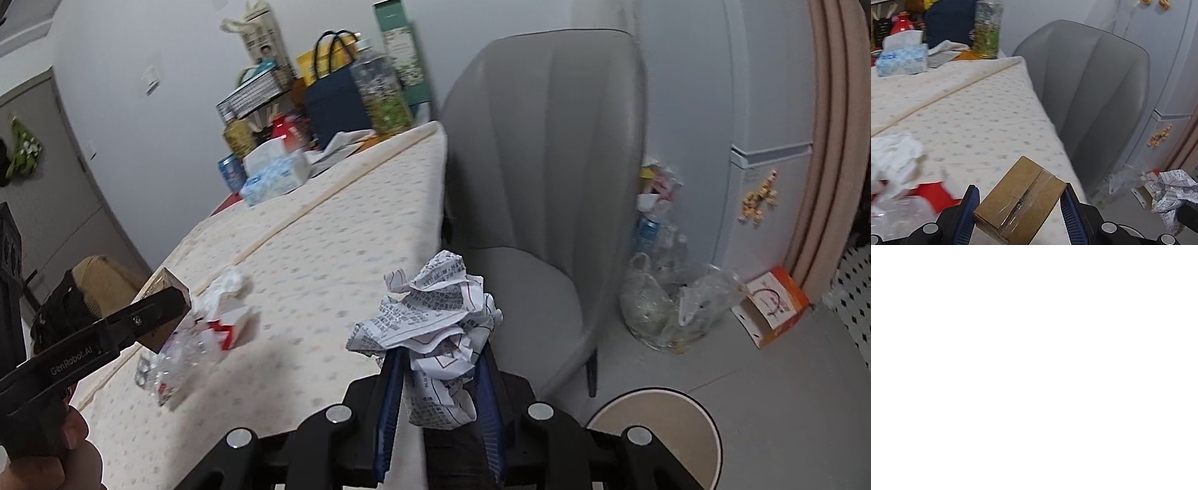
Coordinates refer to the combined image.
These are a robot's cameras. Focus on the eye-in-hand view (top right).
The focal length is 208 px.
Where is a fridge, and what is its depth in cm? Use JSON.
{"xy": [1180, 32], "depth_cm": 64.2}
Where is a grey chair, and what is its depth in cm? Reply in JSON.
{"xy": [1085, 82], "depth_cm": 64.0}
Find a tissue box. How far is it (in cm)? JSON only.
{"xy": [902, 60], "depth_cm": 43.0}
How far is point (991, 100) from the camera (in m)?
0.415
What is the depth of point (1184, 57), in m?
0.665
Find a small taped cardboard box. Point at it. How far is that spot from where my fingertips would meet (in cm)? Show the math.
Where the fingertips would meet: pixel (1018, 190), depth ≈ 13.1 cm
Small taped cardboard box: pixel (1019, 203), depth ≈ 10.3 cm
Ahead = object depth − fingertip depth = 10.3 − 13.1 = -2.8 cm
Right of the fingertips ≈ 0.1 cm
Down from the fingertips ≈ 0.0 cm
Straight-line distance = √(ahead² + right² + down²) = √((-2.8)² + 0.1² + 0.0²) = 2.8 cm
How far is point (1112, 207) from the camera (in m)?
1.110
